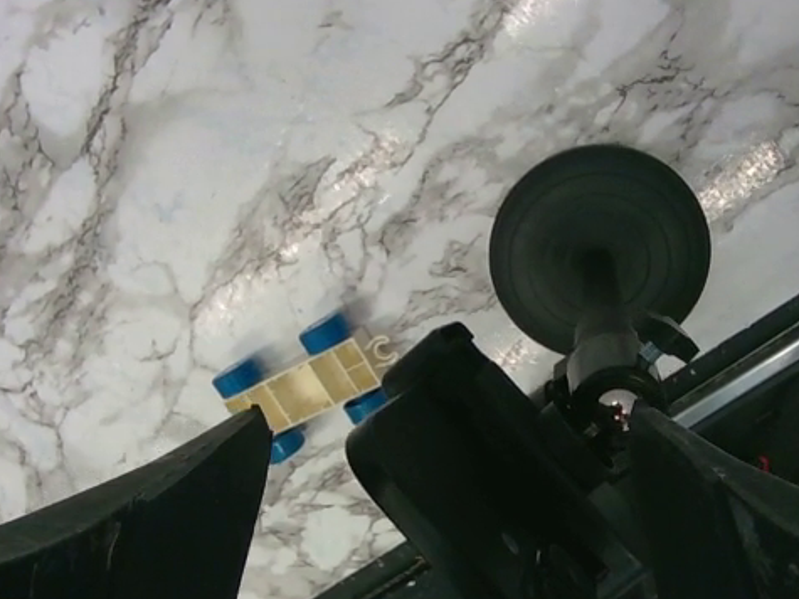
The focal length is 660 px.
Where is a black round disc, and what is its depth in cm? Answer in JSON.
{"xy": [616, 201], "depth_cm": 32.9}
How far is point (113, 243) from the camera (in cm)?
38.7
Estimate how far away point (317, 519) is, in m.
0.437
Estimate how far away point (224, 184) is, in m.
0.365
